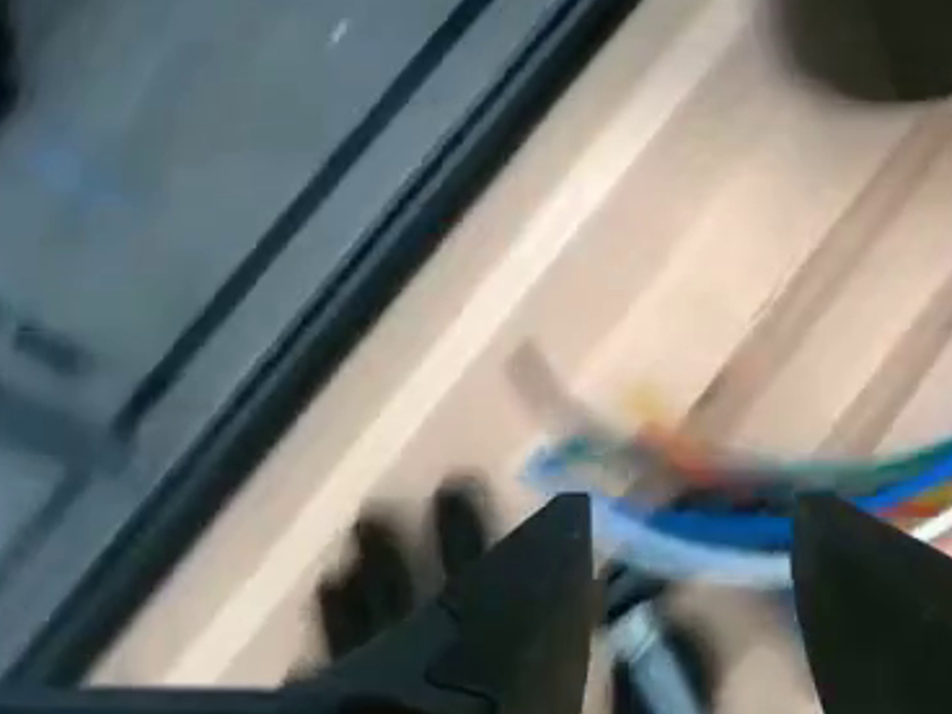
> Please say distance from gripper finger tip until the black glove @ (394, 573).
20.6 cm.
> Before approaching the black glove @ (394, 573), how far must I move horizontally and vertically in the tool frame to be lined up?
8.1 cm left and 10.5 cm down.
